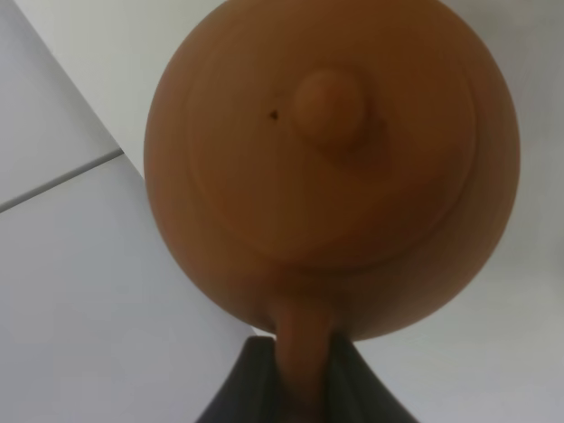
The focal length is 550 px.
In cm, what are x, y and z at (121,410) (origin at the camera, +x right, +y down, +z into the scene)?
(-9.6, 11.9, 33.2)

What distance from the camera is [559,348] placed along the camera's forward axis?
0.599ft

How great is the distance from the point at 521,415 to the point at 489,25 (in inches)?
5.30

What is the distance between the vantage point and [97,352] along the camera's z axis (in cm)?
33.4

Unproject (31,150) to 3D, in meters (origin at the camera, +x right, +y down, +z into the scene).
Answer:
(-0.148, -0.036, 0.328)

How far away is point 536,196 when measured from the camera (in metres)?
0.169

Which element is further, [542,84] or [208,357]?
[208,357]

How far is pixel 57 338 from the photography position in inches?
13.42

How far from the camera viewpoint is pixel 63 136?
1.043ft

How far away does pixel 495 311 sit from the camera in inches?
7.52

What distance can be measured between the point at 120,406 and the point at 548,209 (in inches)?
10.57

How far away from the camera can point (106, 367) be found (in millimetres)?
333

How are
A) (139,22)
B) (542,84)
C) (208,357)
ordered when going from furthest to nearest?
(208,357), (139,22), (542,84)

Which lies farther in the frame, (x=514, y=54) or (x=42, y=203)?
(x=42, y=203)

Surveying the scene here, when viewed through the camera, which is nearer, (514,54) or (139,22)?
(514,54)

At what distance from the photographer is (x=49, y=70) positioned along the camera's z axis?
0.314 metres

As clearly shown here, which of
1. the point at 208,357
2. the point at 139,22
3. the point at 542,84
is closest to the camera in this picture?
the point at 542,84

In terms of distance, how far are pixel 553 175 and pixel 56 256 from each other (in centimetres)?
27.7

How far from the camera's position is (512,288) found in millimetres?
185

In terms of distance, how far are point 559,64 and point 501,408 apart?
12.4 centimetres

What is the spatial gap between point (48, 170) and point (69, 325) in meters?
0.095

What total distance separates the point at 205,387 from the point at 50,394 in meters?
0.103

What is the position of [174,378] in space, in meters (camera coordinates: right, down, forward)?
(-0.062, 0.096, 0.320)
